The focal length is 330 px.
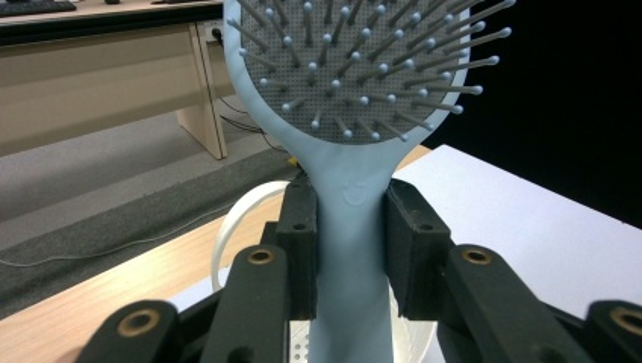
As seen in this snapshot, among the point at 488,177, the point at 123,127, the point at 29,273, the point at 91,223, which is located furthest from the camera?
the point at 123,127

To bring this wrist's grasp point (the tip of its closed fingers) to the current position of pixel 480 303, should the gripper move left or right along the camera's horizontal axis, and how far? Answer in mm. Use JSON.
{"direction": "right", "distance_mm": 18}

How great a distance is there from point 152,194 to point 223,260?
1342 mm

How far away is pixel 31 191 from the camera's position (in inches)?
60.36

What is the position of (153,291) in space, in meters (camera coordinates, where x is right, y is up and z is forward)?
(-0.178, -0.116, 0.348)

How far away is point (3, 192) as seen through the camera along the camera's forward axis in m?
1.522

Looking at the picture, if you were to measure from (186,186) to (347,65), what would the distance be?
1.637 metres

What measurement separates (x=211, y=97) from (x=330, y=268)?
1.612 meters

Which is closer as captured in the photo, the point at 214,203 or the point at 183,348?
the point at 183,348

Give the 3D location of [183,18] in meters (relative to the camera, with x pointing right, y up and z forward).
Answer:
(-0.378, 0.450, 0.899)

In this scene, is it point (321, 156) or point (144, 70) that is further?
point (144, 70)

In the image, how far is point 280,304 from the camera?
58mm

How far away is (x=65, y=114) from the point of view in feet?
4.041

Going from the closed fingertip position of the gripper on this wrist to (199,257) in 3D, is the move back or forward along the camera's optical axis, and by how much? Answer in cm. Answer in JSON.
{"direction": "forward", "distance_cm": 27.1}

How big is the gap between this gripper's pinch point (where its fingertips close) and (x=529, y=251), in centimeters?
34.6

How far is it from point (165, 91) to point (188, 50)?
0.202m

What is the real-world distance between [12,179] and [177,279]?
1.852 meters

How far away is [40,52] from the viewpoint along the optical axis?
3.613 feet

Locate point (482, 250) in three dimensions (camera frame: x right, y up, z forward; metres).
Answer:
(0.036, -0.015, 0.073)

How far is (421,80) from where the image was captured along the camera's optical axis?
3.40 inches

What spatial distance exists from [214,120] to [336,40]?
167.3cm

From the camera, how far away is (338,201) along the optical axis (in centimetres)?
9.3

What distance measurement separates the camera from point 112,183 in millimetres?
1594

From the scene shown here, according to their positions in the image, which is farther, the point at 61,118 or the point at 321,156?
the point at 61,118

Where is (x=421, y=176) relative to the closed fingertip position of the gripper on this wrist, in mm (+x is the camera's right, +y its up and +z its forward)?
(137, 16, 367)

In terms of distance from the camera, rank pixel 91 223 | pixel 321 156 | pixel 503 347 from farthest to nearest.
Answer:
pixel 91 223
pixel 321 156
pixel 503 347

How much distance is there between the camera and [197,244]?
403mm
